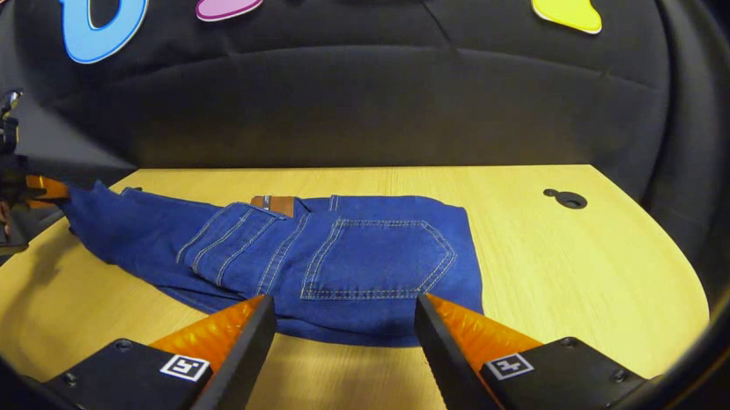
camera range to the surface at x=269, y=258 ... 24.4 cm
the surface at x=220, y=100 depth value ... 40.3 cm
the surface at x=328, y=385 distance to camera ... 16.9 cm
